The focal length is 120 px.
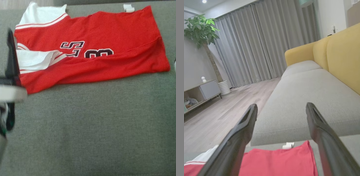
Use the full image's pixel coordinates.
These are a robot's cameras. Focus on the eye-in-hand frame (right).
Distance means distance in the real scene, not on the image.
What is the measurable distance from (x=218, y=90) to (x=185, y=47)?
1148 millimetres

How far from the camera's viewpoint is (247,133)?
82 millimetres

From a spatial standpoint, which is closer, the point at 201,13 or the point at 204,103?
the point at 204,103

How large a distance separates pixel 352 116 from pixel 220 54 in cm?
402.1

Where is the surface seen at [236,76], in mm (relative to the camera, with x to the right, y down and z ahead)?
(-1113, -366, 3930)

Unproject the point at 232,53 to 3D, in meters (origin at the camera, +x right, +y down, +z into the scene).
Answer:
(-1.148, -1.011, 3.751)

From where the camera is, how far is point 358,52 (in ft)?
1.877

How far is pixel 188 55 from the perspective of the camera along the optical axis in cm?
281.7

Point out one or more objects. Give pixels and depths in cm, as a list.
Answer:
- garment [280,161]: 27.9 cm

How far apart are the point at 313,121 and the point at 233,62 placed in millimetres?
4006

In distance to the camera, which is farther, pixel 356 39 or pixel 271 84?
pixel 271 84

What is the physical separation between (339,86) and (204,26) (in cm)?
312.6

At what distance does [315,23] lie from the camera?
3126 mm

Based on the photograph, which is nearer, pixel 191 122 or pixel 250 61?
pixel 191 122

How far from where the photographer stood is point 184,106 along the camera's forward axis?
6.818 ft

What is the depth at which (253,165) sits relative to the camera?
28.4 cm

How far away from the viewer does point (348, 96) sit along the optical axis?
54.7 centimetres

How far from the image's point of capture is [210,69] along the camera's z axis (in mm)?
3351
